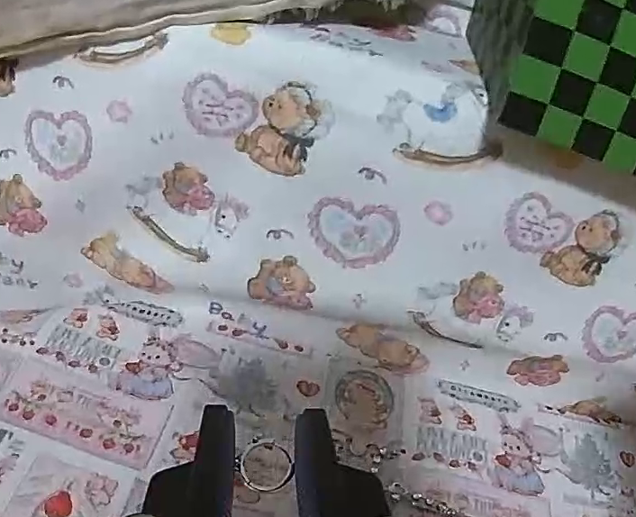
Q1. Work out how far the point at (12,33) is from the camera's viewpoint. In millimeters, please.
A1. roughly 178 mm

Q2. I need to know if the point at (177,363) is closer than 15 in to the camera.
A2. yep

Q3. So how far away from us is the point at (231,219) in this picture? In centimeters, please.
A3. roughly 23.0 cm

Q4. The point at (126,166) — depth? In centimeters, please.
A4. roughly 21.8 cm

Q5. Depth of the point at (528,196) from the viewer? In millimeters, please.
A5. roughly 202 mm

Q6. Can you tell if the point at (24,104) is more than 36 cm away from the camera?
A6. nope

